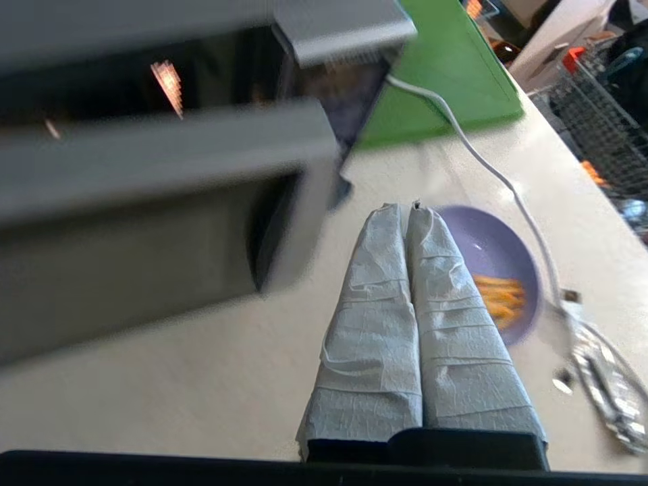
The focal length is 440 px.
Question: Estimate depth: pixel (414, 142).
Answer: 651 millimeters

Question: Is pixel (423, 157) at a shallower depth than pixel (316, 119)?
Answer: no

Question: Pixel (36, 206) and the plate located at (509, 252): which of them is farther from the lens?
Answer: the plate located at (509, 252)

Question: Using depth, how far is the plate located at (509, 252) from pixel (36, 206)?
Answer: 537 millimeters

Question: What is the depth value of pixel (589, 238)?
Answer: 634 millimeters

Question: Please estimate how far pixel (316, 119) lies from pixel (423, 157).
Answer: 431 millimeters

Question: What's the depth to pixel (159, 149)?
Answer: 216 millimeters

